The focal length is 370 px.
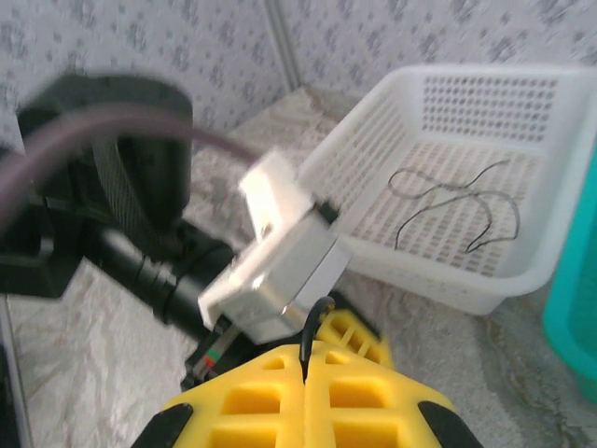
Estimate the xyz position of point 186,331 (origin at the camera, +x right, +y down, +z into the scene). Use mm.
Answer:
(-61, 58, 196)

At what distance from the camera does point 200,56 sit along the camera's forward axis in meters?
0.736

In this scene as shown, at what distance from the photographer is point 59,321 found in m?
0.507

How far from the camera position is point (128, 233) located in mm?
175

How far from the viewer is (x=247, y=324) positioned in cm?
15.4

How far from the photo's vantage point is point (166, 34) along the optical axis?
0.679 metres

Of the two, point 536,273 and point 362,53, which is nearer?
point 536,273

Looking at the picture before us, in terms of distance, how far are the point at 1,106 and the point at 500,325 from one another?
749 mm

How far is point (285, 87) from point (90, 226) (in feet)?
2.544

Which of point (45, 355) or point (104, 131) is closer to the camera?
point (104, 131)

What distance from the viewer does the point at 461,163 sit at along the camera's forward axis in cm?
50.6

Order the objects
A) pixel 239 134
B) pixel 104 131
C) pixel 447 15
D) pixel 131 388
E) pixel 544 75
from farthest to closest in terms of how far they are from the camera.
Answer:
pixel 239 134 → pixel 447 15 → pixel 544 75 → pixel 131 388 → pixel 104 131

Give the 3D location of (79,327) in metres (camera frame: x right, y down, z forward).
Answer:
(-0.298, 0.139, 0.489)

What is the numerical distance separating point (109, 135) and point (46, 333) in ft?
1.586

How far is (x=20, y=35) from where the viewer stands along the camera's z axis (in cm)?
54.9

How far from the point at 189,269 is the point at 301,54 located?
0.766 metres

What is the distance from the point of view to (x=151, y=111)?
0.163 metres
